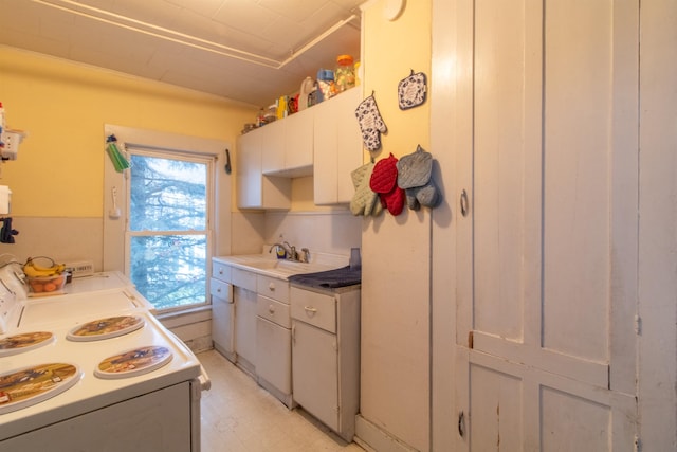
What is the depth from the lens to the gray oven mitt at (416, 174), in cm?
143.5
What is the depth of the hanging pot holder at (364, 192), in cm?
173.4
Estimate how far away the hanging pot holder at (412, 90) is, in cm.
150.9
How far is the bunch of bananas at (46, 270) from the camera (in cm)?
196.2
